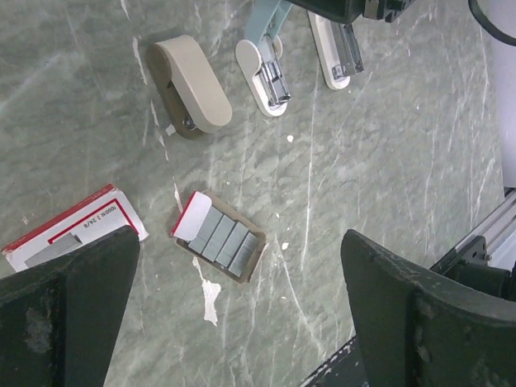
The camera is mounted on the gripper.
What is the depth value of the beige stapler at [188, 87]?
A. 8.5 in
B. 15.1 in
A. 8.5 in
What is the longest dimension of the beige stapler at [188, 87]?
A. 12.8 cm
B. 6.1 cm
B. 6.1 cm
